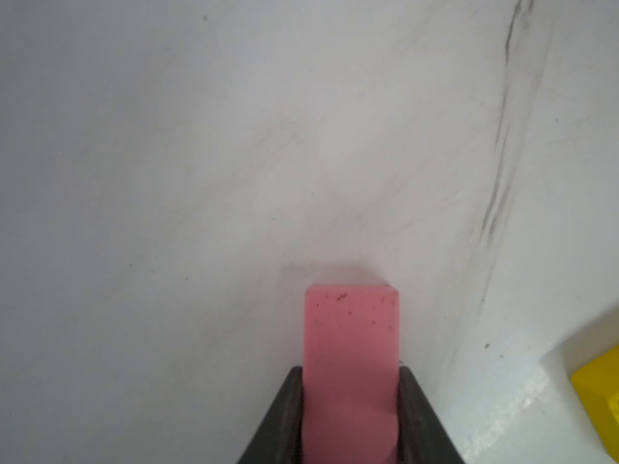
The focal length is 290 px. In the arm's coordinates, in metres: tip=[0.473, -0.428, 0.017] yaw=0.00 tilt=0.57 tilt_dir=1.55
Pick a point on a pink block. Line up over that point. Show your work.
Pink block: at (350, 429)
Going straight down, the gripper lands at: (351, 384)
Gap right in the image ≈ 0.000 m
Gap up in the image ≈ -0.008 m
Image right, in the arm's axes = (cos(yaw), sin(yaw)) = (cos(0.00), sin(0.00)) = (1.000, 0.000)
Image up, in the arm's axes = (-sin(yaw), cos(yaw)) = (0.000, 1.000)
Move = gap right × image right + gap up × image up = 0.000 × (1.000, 0.000) + (-0.008) × (0.000, 1.000) = (0.000, -0.008) m
New position = tip + move = (0.473, -0.428) + (0.000, -0.008) = (0.473, -0.436) m
Distance to move = √(0.000² + (-0.008)²) = 0.008 m
Lined up already (within 0.02 m)? 0.008 < 0.02, so yes
